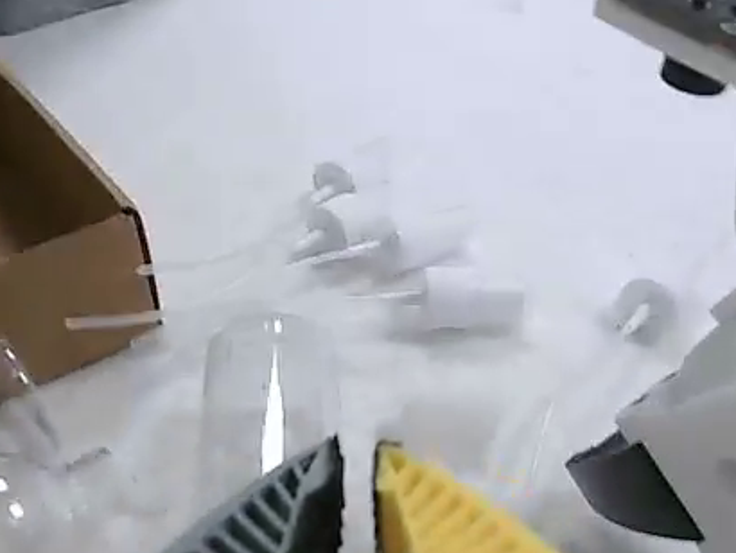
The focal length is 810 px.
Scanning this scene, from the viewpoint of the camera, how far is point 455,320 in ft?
1.04

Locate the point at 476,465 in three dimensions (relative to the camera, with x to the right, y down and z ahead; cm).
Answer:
(3.7, 6.4, 27.1)

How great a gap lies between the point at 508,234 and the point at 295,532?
0.30 m

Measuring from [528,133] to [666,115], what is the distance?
9.7cm

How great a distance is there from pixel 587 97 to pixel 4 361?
1.253 feet

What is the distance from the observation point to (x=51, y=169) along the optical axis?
0.34 meters

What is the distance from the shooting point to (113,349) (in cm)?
31.2

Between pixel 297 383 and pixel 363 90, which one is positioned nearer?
pixel 297 383

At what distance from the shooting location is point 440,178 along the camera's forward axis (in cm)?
42.9

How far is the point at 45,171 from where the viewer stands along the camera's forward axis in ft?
1.16

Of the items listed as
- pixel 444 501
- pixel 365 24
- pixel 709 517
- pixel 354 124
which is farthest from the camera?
pixel 365 24

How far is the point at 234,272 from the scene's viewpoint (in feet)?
1.16

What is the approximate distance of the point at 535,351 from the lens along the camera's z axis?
319 mm

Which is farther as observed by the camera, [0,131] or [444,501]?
[0,131]

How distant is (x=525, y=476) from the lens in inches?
10.52

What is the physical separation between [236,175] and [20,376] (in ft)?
0.55

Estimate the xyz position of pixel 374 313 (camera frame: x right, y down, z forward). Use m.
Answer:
(0.003, 0.015, 0.331)

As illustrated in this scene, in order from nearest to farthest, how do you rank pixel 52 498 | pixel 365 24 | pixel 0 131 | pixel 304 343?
pixel 52 498, pixel 304 343, pixel 0 131, pixel 365 24

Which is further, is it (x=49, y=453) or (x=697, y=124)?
(x=697, y=124)

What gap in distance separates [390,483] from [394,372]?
0.19 meters

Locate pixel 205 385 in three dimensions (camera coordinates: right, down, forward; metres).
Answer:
(-0.060, 0.040, 0.300)

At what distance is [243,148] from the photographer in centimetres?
44.4

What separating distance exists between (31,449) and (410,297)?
0.15 metres
